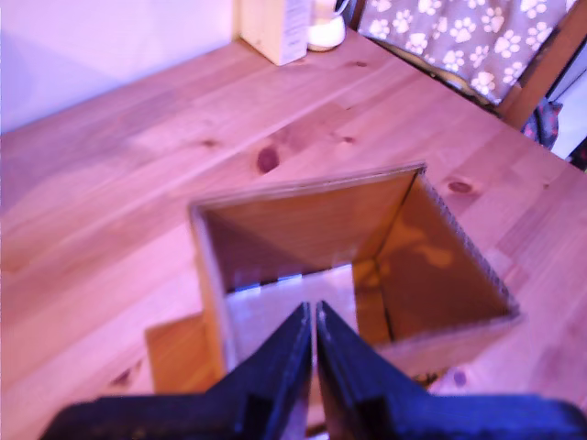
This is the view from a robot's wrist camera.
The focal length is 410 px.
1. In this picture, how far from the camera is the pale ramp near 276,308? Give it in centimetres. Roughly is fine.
32 cm.
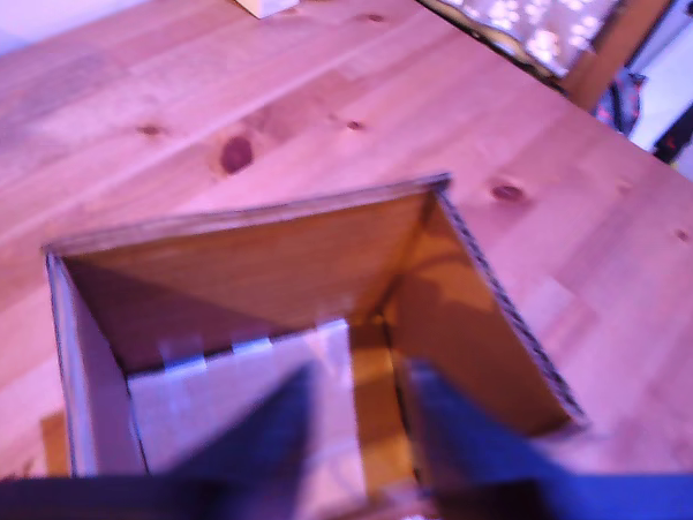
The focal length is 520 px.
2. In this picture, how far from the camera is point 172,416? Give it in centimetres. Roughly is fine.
26 cm.
